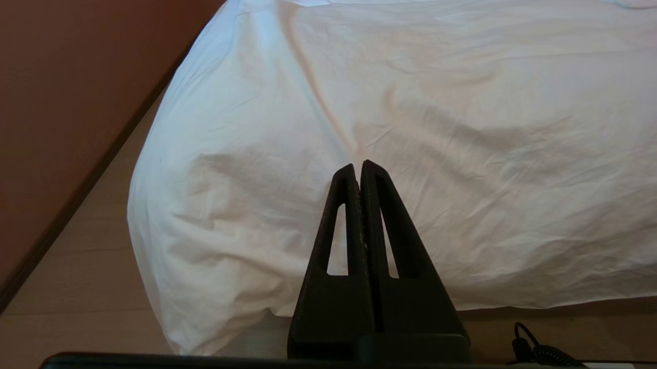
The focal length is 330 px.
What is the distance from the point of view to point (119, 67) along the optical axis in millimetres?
1358

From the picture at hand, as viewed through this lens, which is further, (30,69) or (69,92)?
(69,92)

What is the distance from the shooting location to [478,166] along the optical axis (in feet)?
1.155

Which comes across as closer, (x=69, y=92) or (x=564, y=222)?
(x=564, y=222)

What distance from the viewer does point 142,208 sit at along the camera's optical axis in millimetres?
422

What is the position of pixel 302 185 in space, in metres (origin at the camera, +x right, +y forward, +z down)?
(-0.030, 0.347, -0.004)

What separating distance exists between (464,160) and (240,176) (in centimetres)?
23.9

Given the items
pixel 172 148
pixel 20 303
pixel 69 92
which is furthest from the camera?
pixel 69 92

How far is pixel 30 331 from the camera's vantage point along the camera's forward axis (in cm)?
83.8

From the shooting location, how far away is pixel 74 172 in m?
1.119

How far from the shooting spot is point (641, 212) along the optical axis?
1.084 feet

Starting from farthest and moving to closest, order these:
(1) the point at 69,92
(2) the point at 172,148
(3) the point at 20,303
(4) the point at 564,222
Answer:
(1) the point at 69,92 > (3) the point at 20,303 > (2) the point at 172,148 > (4) the point at 564,222

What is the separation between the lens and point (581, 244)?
1.121ft

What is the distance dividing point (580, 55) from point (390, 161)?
0.891 ft

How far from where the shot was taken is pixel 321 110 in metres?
0.352

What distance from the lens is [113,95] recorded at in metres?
1.312

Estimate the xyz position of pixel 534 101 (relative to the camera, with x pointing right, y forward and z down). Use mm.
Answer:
(215, 356, -95)

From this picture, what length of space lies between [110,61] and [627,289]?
5.400 feet

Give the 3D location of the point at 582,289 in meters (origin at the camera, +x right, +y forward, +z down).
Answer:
(0.281, 0.375, 0.112)

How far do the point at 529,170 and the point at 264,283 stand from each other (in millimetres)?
306

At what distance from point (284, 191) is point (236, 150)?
0.222ft

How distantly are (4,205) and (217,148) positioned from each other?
93.2cm

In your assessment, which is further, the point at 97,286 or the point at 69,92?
the point at 69,92
